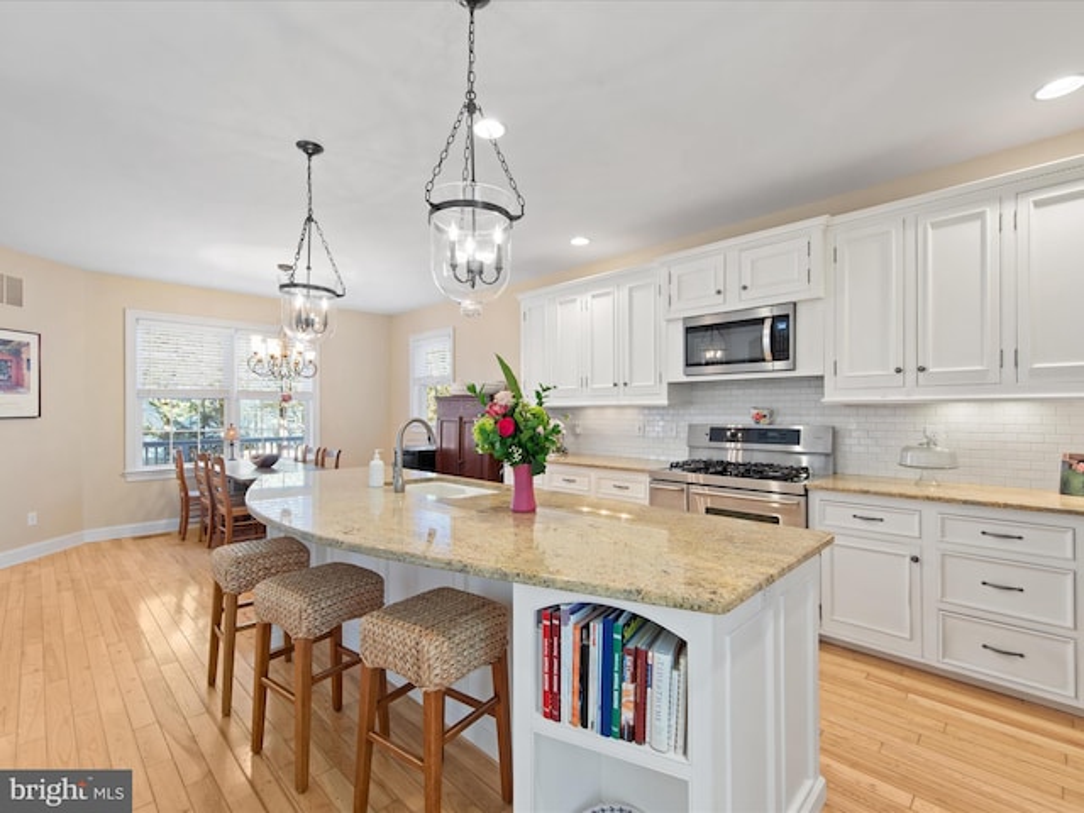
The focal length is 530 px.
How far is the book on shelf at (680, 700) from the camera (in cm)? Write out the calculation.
Endpoints: (681, 645), (680, 756)
True span ~ 26.1 cm
Apparent span = sqrt((681 - 680)**2 + (756 - 645)**2) = 111 px
Depth = focal length * true span / apparent span = 530 * 26.1 / 111 = 124.6 cm
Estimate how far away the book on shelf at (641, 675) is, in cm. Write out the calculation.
Endpoints: (645, 619), (628, 742)
True span ~ 30.1 cm
Apparent span = sqrt((645 - 628)**2 + (742 - 619)**2) = 124 px
Depth = focal length * true span / apparent span = 530 * 30.1 / 124 = 128.7 cm
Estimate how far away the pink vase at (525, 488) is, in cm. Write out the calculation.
Endpoints: (524, 463), (523, 514)
True span ~ 20.0 cm
Apparent span = sqrt((524 - 523)**2 + (514 - 463)**2) = 51 px
Depth = focal length * true span / apparent span = 530 * 20.0 / 51 = 207.8 cm
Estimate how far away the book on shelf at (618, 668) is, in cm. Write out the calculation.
Endpoints: (636, 616), (610, 735)
True span ~ 30.1 cm
Apparent span = sqrt((636 - 610)**2 + (735 - 616)**2) = 122 px
Depth = focal length * true span / apparent span = 530 * 30.1 / 122 = 130.8 cm
